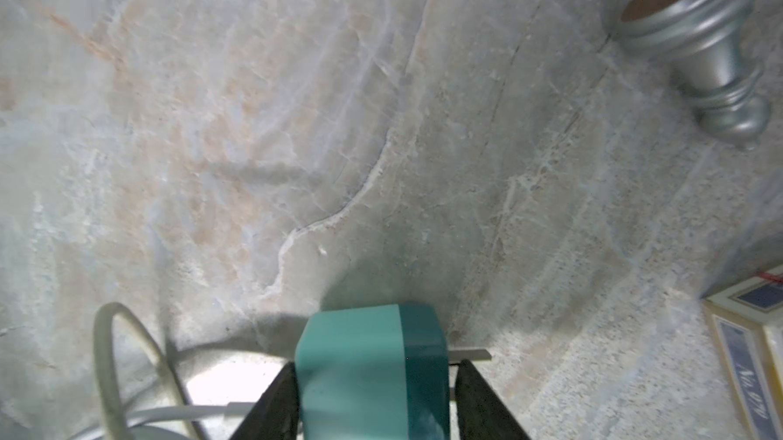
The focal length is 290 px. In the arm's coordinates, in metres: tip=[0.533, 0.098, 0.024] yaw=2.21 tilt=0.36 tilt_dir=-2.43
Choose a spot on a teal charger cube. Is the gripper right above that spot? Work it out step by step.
Teal charger cube: at (353, 382)
Where the gripper would land: (373, 378)
Gap right in the picture ~ -0.006 m
Gap up in the picture ~ 0.006 m
Picture right, in the arm's axes = (cos(yaw), sin(yaw)) = (cos(2.21), sin(2.21)) = (-0.597, 0.803)
Picture up, in the arm's axes = (-sin(yaw), cos(yaw)) = (-0.803, -0.597)
Move = gap right * picture right + gap up * picture up = -0.006 * (-0.597, 0.803) + 0.006 * (-0.803, -0.597) = (-0.001, -0.008) m
Target = tip + move = (0.533, 0.098) + (-0.001, -0.008) = (0.532, 0.090) m
Distance to move = sqrt((-0.001)**2 + (-0.008)**2) = 0.008 m
Lined up (within 0.02 m)? 0.008 < 0.02, so yes
